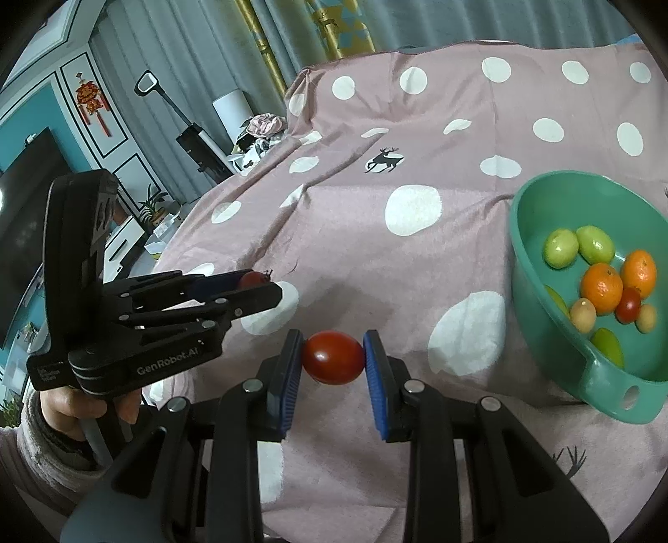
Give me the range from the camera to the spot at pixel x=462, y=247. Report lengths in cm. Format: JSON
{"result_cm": 21.9}
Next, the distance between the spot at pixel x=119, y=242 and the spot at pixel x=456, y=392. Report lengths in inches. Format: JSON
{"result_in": 90.6}
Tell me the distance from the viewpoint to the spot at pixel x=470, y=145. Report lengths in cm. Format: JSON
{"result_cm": 36.1}
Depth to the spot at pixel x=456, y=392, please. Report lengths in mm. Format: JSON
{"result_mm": 120}
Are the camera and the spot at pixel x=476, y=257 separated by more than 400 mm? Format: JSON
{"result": false}
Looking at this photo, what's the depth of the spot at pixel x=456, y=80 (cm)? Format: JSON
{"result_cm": 39.5}
